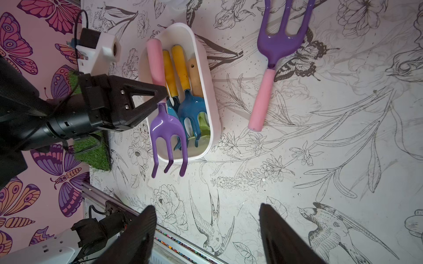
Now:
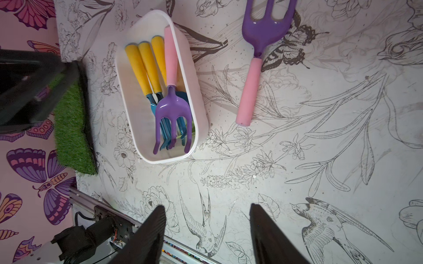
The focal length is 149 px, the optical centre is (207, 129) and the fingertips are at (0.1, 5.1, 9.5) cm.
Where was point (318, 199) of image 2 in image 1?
[325, 204]
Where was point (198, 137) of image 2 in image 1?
[212, 139]
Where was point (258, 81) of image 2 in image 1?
[271, 90]
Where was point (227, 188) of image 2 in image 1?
[237, 189]
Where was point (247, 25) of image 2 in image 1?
[262, 39]
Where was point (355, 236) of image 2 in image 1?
[361, 242]
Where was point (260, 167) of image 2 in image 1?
[270, 171]
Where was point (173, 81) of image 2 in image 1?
[191, 87]
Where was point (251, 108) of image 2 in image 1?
[263, 115]
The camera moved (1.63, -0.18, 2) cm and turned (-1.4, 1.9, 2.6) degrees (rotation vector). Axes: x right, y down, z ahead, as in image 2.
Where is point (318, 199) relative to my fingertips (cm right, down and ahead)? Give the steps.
Match in image 1: (325, 204)
Lens distortion: small
With the camera's turn undone = (325, 204) rotated by (1.4, -1.9, -2.6) degrees = (319, 193)
Disparity in y = 193 - 199 = -6 px, too small to triangulate
Estimated depth ≈ 23.0 cm
Right of the camera ≈ 17.1 cm
Down from the camera ≈ 10.1 cm
From the fingertips = (right, down, depth) - fingertips = (17.1, 10.1, 23.0) - (0.1, 5.1, 9.5) = (17.0, 5.0, 13.5) cm
Between the fingers? no
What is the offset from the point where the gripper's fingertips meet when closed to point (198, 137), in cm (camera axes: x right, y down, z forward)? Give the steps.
Match in image 1: (212, 139)
Lens distortion: small
With the camera's turn undone = (212, 139) rotated by (1.4, -1.9, -2.6) degrees = (207, 135)
Disparity in x = 207 - 198 = 9 px, too small to triangulate
Estimated depth ≈ 24.1 cm
Right of the camera = (x - centre x) * depth / focal length = (198 - 207) * 24.1 / 149 = -1.5 cm
Down from the camera = (y - centre y) * depth / focal length = (137 - 129) * 24.1 / 149 = 1.3 cm
From the fingertips = (right, down, depth) - fingertips = (-1.5, 1.3, 24.1) - (0.1, 5.1, 9.5) = (-1.6, -3.8, 14.6) cm
Between the fingers? no
